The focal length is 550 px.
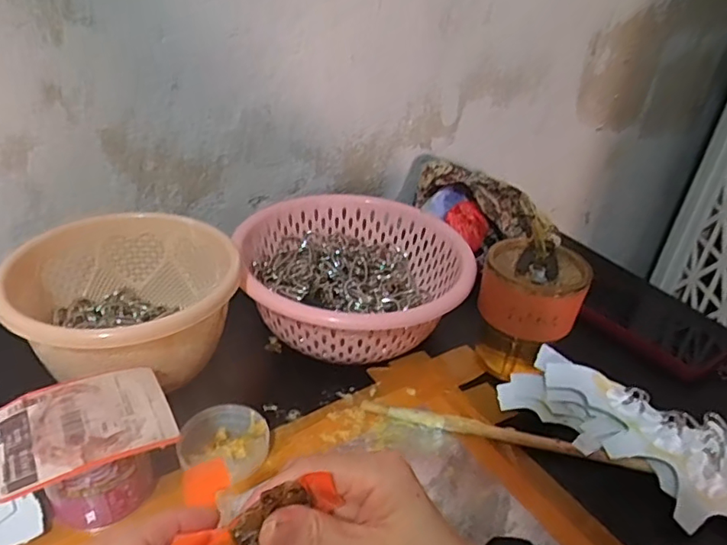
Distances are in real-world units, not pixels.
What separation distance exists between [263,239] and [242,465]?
0.24 meters

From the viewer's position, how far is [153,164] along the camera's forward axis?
515 millimetres

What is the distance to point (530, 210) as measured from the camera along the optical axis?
0.64 metres

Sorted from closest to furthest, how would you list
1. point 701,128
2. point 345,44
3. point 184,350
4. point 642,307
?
point 184,350, point 345,44, point 642,307, point 701,128

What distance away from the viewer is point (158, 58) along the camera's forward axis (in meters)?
0.47

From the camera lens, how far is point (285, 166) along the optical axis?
584mm

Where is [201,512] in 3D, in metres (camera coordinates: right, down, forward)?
(-0.074, 0.110, 0.249)

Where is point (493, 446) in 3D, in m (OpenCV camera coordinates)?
(0.102, 0.138, 0.434)

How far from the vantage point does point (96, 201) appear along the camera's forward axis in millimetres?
502

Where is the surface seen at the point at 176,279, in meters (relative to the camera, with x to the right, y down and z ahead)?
(-0.179, 0.007, 0.522)

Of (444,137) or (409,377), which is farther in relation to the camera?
(444,137)

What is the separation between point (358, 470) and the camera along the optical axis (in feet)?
0.90

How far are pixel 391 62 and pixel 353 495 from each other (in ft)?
1.48

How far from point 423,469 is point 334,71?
38.7cm

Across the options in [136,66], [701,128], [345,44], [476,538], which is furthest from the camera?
[701,128]

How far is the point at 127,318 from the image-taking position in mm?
478

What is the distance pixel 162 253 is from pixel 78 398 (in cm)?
19.1

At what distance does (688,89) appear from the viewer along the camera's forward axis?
75.7 centimetres

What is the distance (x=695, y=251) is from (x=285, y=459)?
2.133ft

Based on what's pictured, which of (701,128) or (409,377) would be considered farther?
(701,128)

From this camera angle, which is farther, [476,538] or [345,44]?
[345,44]

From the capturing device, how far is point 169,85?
1.601 feet

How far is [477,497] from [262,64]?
0.42 m
